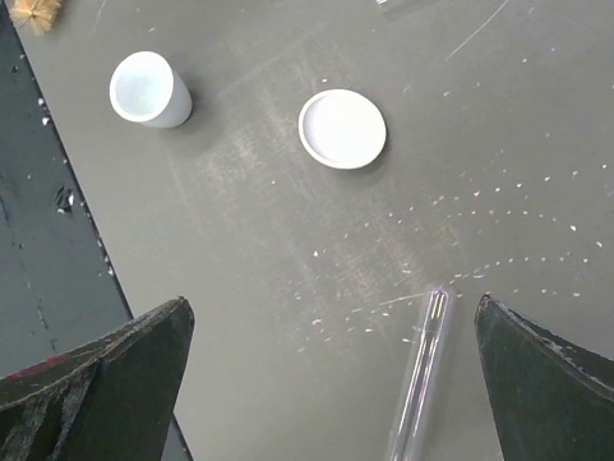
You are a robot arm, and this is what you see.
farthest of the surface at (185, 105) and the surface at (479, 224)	The surface at (185, 105)
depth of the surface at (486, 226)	28 cm
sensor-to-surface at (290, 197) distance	32 cm
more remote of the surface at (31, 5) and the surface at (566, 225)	The surface at (31, 5)
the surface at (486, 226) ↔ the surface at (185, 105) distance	21 cm
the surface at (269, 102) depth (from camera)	33 cm
